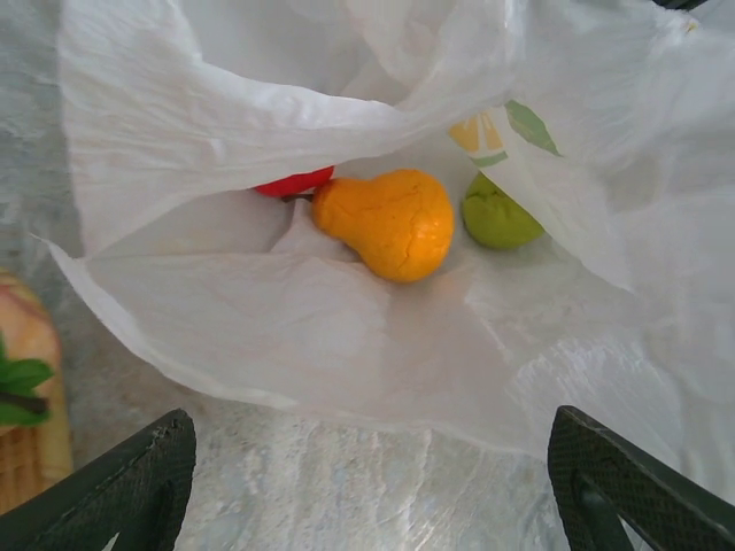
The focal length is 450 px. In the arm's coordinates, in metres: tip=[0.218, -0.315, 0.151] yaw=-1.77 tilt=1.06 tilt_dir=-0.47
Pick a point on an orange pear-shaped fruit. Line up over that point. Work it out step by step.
Orange pear-shaped fruit: at (391, 224)
Spot straight below the gripper: (240, 489)
Gap right in the image: about 0.061 m
Gap up in the image: about 0.141 m
Image right, in the arm's axes = (cos(yaw), sin(yaw)) = (cos(-1.77), sin(-1.77)) = (-0.198, -0.980)
Image up, in the arm's axes = (-sin(yaw), cos(yaw)) = (0.980, -0.198)
Move = gap right * image right + gap up * image up = 0.061 * (-0.198, -0.980) + 0.141 * (0.980, -0.198) = (0.126, -0.088) m
Target = tip + move = (0.218, -0.315) + (0.126, -0.088) = (0.344, -0.403) m
Length of the move = sqrt(0.126^2 + (-0.088)^2) = 0.154 m
Lined up before the move (within 0.02 m)? 0.154 >= 0.02, so no
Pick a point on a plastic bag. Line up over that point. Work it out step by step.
Plastic bag: at (345, 333)
Spot straight below the gripper: (240, 489)
Gap right in the image: about 0.050 m
Gap up in the image: about 0.086 m
Image right, in the arm's axes = (cos(yaw), sin(yaw)) = (cos(-1.77), sin(-1.77)) = (-0.198, -0.980)
Image up, in the arm's axes = (-sin(yaw), cos(yaw)) = (0.980, -0.198)
Move = gap right * image right + gap up * image up = 0.050 * (-0.198, -0.980) + 0.086 * (0.980, -0.198) = (0.074, -0.066) m
Target = tip + move = (0.218, -0.315) + (0.074, -0.066) = (0.292, -0.381) m
Length of the move = sqrt(0.074^2 + (-0.066)^2) = 0.099 m
Lined up before the move (within 0.02 m)? 0.099 >= 0.02, so no
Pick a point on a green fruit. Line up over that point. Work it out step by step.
Green fruit: at (501, 216)
Spot straight below the gripper: (240, 489)
Gap right in the image: about 0.154 m
Gap up in the image: about 0.180 m
Image right, in the arm's axes = (cos(yaw), sin(yaw)) = (cos(-1.77), sin(-1.77)) = (-0.198, -0.980)
Image up, in the arm's axes = (-sin(yaw), cos(yaw)) = (0.980, -0.198)
Move = gap right * image right + gap up * image up = 0.154 * (-0.198, -0.980) + 0.180 * (0.980, -0.198) = (0.146, -0.187) m
Target = tip + move = (0.218, -0.315) + (0.146, -0.187) = (0.364, -0.502) m
Length of the move = sqrt(0.146^2 + (-0.187)^2) = 0.237 m
Lined up before the move (within 0.02 m)? 0.237 >= 0.02, so no
